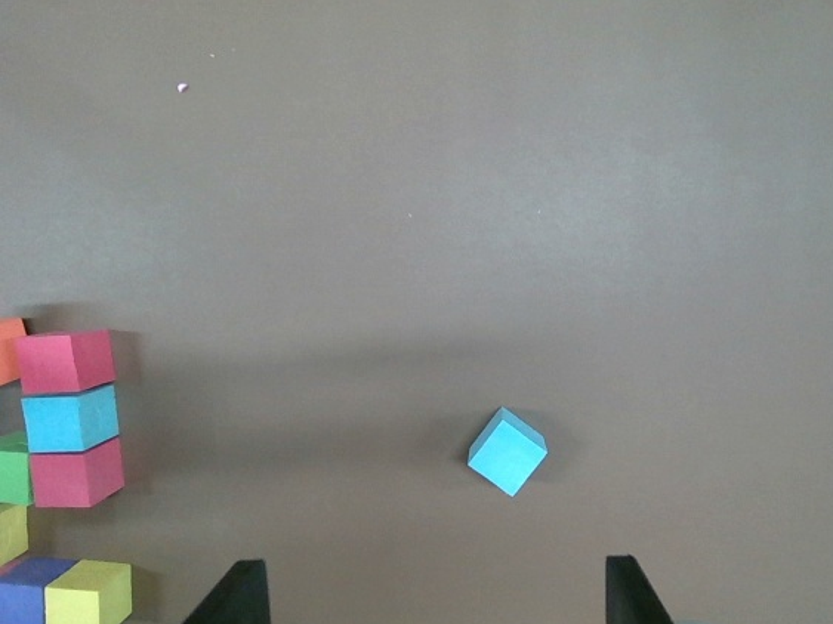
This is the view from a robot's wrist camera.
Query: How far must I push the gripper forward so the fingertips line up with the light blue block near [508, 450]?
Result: 16.3 inches
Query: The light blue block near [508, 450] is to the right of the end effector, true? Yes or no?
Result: yes
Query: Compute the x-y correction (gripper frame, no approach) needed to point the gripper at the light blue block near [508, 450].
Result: 1.8 inches to the right, 3.4 inches down
